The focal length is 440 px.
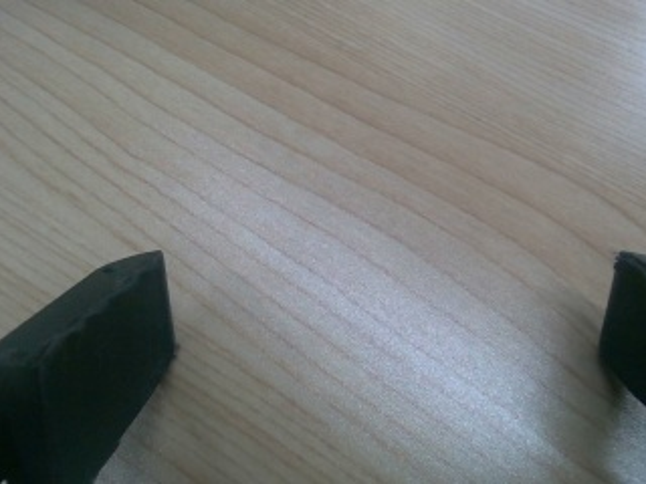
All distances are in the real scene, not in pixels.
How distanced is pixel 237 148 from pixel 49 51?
0.075m

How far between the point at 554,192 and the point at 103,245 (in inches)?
4.56

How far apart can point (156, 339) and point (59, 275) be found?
0.045 metres

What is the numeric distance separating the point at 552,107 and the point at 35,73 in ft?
0.514

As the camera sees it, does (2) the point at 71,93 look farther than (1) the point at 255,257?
Yes

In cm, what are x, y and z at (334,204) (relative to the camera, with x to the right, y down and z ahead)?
(0.3, -1.0, 11.3)

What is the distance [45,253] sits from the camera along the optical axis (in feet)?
0.366

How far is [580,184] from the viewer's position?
112 mm

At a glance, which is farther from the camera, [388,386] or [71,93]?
[71,93]

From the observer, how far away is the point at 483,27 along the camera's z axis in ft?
0.459

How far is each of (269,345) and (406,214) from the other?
47 millimetres

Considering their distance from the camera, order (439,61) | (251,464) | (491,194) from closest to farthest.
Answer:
(251,464)
(491,194)
(439,61)

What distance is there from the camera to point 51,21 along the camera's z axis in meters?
0.150

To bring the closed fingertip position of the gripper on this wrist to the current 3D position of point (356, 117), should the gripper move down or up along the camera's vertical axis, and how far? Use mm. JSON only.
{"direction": "up", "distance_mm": 42}

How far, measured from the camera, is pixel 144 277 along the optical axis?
75mm

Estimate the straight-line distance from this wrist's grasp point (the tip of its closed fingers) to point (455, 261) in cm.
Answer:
1.9

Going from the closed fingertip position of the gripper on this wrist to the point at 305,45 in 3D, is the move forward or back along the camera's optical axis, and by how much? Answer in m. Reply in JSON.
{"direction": "forward", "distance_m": 0.028}

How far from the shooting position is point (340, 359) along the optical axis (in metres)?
0.096

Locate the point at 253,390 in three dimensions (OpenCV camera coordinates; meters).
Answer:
(-0.015, 0.032, 0.095)

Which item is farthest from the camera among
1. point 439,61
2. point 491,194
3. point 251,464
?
point 439,61

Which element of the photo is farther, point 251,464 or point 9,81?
point 9,81

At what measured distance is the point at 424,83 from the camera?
0.130 m

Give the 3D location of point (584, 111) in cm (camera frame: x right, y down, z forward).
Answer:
(7.6, -3.8, 12.3)

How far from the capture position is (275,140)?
123mm

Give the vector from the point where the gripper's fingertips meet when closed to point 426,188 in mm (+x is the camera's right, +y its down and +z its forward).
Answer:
(12, -20, 2)

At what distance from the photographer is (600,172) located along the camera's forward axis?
0.114 m

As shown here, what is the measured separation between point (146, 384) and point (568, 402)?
0.084m
